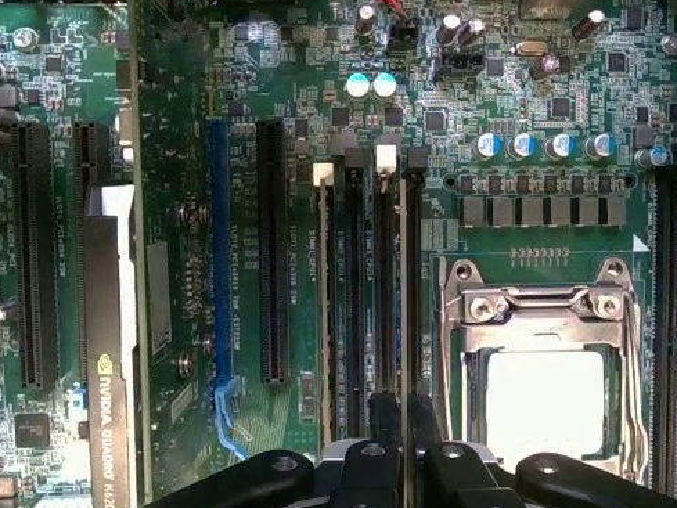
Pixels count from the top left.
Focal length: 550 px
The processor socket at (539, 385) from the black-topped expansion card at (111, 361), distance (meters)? Estimated: 0.141 meters.
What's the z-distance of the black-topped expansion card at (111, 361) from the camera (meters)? The depth is 0.126 meters.
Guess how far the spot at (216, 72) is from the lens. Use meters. I'd say 0.191 meters.
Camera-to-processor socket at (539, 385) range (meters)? About 0.191 meters from the camera.
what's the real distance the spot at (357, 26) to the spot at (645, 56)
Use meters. Close to 0.106 meters.
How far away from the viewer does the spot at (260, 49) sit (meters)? That's 0.190 meters.
